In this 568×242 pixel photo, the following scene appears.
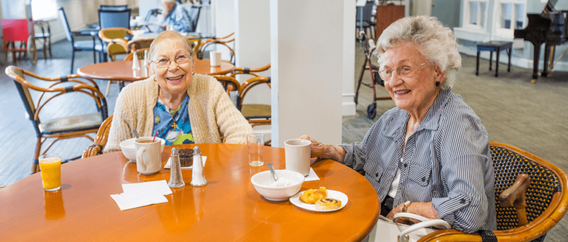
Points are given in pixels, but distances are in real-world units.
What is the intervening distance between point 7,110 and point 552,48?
8195 mm

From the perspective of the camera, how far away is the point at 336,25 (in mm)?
2576

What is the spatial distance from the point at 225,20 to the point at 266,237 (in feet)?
19.7

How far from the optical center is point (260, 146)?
5.16ft

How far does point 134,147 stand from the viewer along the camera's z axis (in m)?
1.65

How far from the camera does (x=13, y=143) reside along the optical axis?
429cm

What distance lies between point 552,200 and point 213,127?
1381 mm

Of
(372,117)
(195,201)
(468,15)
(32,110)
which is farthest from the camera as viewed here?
(468,15)

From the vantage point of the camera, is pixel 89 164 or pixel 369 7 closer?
pixel 89 164

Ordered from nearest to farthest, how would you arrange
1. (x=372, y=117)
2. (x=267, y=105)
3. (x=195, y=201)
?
(x=195, y=201) → (x=267, y=105) → (x=372, y=117)

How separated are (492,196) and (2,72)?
9.31m

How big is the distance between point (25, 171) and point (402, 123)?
3044mm

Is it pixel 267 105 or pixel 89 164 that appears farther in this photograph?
pixel 267 105

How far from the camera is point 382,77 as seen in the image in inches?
66.6

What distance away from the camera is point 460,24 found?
441 inches

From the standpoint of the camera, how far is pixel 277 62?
2547 millimetres

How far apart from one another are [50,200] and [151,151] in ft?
1.04

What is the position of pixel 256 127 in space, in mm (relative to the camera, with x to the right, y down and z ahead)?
(-242, 54, 4094)

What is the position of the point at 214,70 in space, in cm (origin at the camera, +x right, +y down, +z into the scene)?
(-54, -40, 359)

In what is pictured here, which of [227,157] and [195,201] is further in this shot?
[227,157]

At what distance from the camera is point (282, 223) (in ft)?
3.76

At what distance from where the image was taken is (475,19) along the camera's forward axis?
10711 millimetres

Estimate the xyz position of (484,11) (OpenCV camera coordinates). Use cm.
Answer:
(443, -242, 1020)
